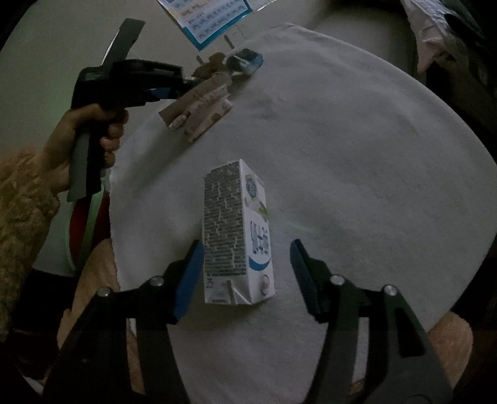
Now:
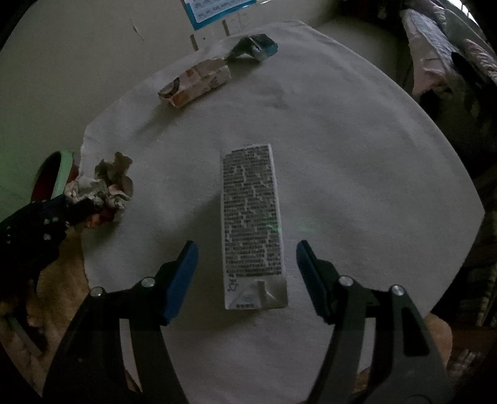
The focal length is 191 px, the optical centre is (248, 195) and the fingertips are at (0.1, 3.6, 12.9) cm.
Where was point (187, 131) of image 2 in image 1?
[191, 154]
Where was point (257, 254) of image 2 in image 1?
[227, 257]
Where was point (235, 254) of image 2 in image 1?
[211, 257]
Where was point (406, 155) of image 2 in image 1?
[405, 143]
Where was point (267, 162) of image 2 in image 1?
[237, 177]
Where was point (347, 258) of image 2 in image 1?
[336, 260]
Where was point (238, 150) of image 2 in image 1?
[215, 169]
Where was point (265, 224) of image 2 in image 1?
[234, 231]
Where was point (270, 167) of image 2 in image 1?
[239, 180]
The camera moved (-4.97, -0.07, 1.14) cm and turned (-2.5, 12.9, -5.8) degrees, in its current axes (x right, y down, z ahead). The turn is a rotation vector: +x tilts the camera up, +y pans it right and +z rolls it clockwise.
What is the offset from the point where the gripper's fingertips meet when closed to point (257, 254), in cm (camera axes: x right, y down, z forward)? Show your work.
Match in image 1: (227, 257)
Lens distortion: small
Corrected for the turn = (227, 257) rotated by (2.5, -12.9, 5.8) degrees = (176, 246)
Parallax in x = 176 - 257 = -81 px
Pixels from centre = 176 - 248 = -72 px
Depth = (focal length * move right - pixels from centre * move ahead) / parallax = (191 * (-4.97) - (-72) * 1.14) / (-81) = (-949.27 - (-82.08)) / (-81) = -867.19 / (-81) = 10.7 cm
Right of the camera = (x - centre x) * depth / focal length = (257 - 248) * 10.7 / 191 = 0.5 cm
Down from the camera = (y - centre y) * depth / focal length = (254 - 195) * 10.7 / 191 = 3.3 cm
From the fingertips = (right, down, depth) - fingertips = (0.5, 3.3, 10.7) - (0.1, 3.6, 12.9) = (0.4, -0.3, -2.2) cm
Is that point where the fingertips would close? yes
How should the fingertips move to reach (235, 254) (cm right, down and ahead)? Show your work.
Match in image 1: (211, 257)
Lens distortion: small
Corrected for the turn = (211, 257) rotated by (2.5, -12.9, 5.8) degrees = (158, 246)
Parallax in x = 158 - 235 = -77 px
Pixels from centre = 158 - 248 = -90 px
Depth = (focal length * move right - pixels from centre * move ahead) / parallax = (191 * (-4.97) - (-90) * 1.14) / (-77) = (-949.27 - (-102.6)) / (-77) = -846.67 / (-77) = 11.0 cm
Right of the camera = (x - centre x) * depth / focal length = (235 - 248) * 11.0 / 191 = -0.7 cm
Down from the camera = (y - centre y) * depth / focal length = (254 - 195) * 11.0 / 191 = 3.4 cm
From the fingertips = (right, down, depth) - fingertips = (-0.7, 3.4, 11.0) - (0.1, 3.6, 12.9) = (-0.8, -0.2, -1.9) cm
Is that point where the fingertips would close? yes
